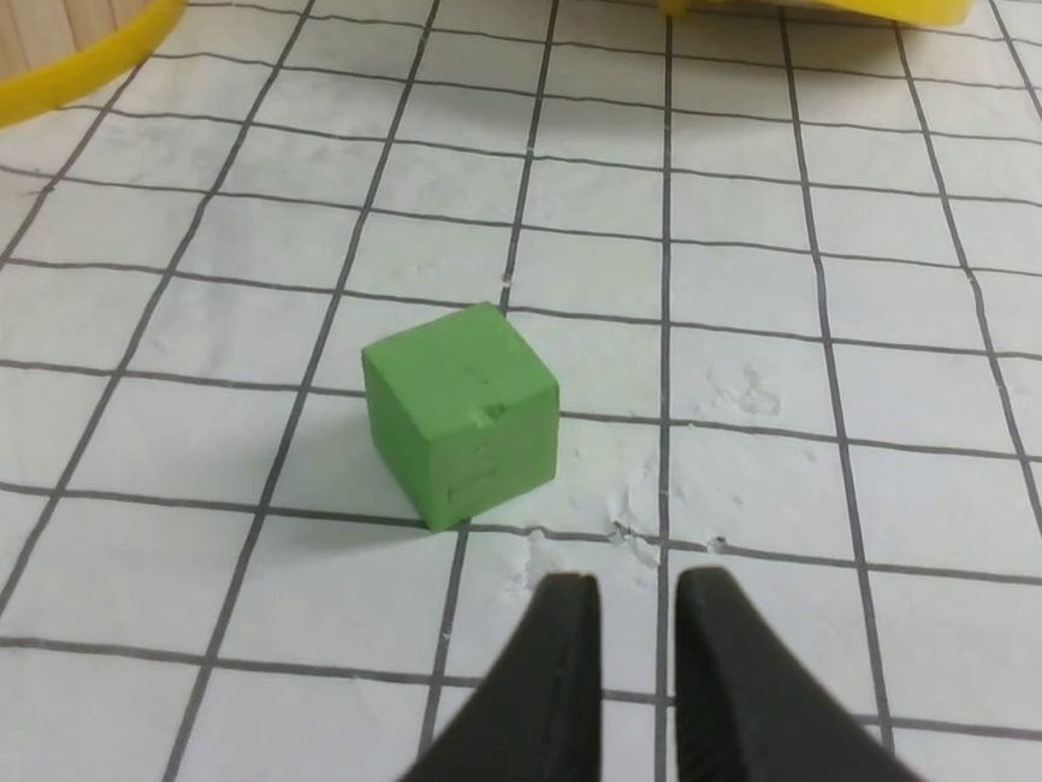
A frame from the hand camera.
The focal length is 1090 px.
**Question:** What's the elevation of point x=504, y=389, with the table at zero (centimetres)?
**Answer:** 3.5 centimetres

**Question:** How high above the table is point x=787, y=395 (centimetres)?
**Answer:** 0.0 centimetres

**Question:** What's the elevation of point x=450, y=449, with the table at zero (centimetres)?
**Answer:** 2.9 centimetres

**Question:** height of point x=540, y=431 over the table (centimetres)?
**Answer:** 2.2 centimetres

